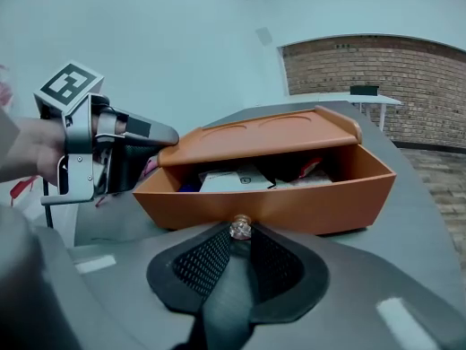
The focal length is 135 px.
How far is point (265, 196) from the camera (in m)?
0.082
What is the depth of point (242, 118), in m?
0.691
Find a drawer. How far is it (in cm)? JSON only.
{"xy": [324, 200], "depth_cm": 7.7}
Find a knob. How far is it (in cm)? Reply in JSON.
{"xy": [240, 225], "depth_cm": 8.5}
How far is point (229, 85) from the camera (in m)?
0.908
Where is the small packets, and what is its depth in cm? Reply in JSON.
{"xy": [231, 178], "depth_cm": 14.0}
